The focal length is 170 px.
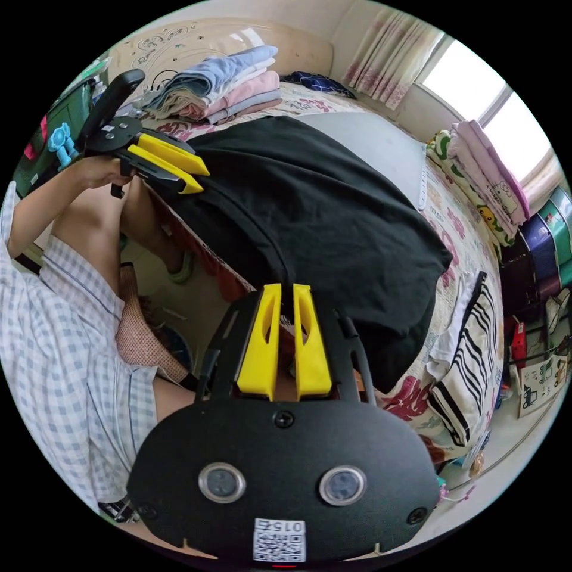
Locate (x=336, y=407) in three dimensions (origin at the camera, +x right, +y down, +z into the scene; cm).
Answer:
(1.8, 3.9, 4.6)

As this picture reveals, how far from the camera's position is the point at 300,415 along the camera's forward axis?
0.149 feet

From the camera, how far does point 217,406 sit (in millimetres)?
47

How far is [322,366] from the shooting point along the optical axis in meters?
0.066

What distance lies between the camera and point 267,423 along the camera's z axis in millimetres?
43

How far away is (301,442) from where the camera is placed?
0.038 meters

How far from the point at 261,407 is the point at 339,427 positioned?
0.026 m

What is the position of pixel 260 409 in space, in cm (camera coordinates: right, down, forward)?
(-0.8, 3.9, 4.7)

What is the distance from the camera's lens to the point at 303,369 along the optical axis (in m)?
0.066

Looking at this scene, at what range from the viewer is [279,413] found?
4.7 centimetres

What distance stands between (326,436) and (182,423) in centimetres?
4.8

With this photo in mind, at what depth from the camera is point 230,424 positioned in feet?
0.140

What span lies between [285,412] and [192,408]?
0.108ft

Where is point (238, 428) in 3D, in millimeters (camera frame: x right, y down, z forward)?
(-14, 43, 42)

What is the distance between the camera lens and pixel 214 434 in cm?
3.9
